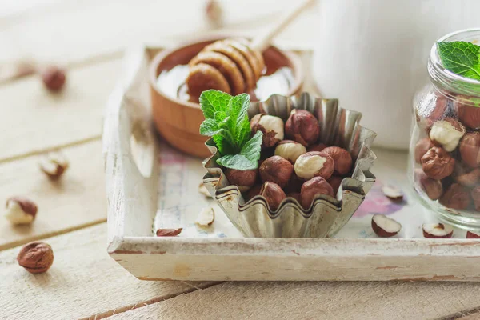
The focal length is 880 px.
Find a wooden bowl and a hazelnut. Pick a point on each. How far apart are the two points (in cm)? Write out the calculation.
Wooden bowl: pixel (190, 113), depth ≈ 48.4 cm
Hazelnut: pixel (314, 166), depth ≈ 41.7 cm
Offset in the image plane ≈ 6.9 cm
Depth offset = 48.4 − 41.7 = 6.7 cm
Distance = √(offset in the image plane² + depth offset²) = √(6.9² + 6.7²) = 9.6 cm
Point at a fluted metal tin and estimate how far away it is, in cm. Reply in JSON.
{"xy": [290, 208], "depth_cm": 40.1}
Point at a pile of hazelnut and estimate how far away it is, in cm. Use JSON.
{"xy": [292, 162], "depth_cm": 43.0}
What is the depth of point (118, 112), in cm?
48.8
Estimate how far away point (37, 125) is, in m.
0.559
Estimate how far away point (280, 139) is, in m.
0.441
